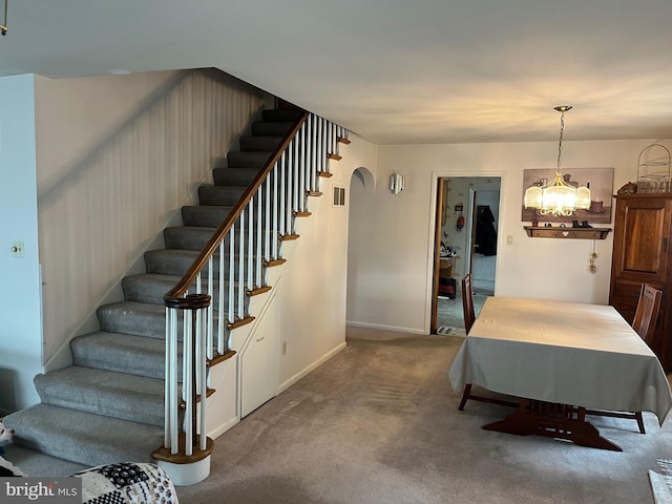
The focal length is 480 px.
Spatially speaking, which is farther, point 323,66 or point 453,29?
point 323,66

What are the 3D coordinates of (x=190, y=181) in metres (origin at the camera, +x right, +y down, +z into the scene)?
(-1.36, -0.66, 4.52)

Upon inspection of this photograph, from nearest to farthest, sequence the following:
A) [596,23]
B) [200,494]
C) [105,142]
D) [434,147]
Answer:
[596,23], [200,494], [105,142], [434,147]

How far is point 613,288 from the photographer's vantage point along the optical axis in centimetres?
491

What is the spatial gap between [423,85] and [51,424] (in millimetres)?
3023

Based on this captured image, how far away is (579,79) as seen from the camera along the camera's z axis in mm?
2820

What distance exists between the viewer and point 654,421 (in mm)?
3594

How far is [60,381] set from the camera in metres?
3.05

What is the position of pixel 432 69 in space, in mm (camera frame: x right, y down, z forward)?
(538, -1019, 2713)

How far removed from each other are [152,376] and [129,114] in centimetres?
200

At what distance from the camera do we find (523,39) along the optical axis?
86.4 inches

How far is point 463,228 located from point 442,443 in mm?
6325

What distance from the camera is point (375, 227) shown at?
6137mm

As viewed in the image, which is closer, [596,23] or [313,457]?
[596,23]

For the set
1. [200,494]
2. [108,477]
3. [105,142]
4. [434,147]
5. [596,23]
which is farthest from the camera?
[434,147]

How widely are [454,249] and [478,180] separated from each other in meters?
1.34

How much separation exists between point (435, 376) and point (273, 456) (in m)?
2.01

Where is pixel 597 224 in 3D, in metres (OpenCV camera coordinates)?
(2.79, -0.30, 5.17)

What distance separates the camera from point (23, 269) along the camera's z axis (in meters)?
3.12

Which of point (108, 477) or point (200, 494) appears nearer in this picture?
point (108, 477)

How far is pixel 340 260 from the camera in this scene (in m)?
5.12

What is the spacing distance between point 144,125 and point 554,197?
3.29 metres

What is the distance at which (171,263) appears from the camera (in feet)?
12.7
